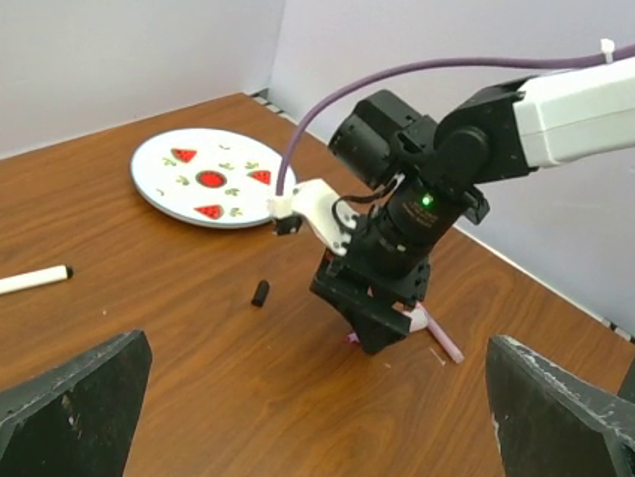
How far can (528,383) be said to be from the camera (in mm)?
113

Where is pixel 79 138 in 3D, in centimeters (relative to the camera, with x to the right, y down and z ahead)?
(-30.7, -12.9, 77.0)

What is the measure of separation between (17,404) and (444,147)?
1.172 ft

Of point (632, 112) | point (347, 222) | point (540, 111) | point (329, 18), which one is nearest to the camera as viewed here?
point (632, 112)

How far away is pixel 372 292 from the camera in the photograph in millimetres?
522

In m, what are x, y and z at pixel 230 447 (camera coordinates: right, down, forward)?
(-0.072, 0.173, 0.481)

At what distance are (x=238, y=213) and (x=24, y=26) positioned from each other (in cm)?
30.2

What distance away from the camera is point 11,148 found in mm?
710

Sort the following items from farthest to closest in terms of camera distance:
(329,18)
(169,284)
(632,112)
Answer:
(329,18) → (169,284) → (632,112)

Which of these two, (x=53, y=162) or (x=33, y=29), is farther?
(x=53, y=162)

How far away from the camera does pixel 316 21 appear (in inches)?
35.97

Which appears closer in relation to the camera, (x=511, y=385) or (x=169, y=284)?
(x=511, y=385)

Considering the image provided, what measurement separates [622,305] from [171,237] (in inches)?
23.20

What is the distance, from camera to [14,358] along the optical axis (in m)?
0.503

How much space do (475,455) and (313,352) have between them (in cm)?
18.3

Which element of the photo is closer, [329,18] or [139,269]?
[139,269]

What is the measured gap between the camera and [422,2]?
2.585 ft

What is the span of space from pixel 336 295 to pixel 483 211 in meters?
0.146

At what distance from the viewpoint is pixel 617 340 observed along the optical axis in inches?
27.71

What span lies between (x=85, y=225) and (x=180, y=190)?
0.121 meters

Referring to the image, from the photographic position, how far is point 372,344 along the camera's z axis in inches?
22.24

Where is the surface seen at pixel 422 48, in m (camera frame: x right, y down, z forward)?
(0.146, -0.265, 0.813)

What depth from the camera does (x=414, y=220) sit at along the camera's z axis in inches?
18.28
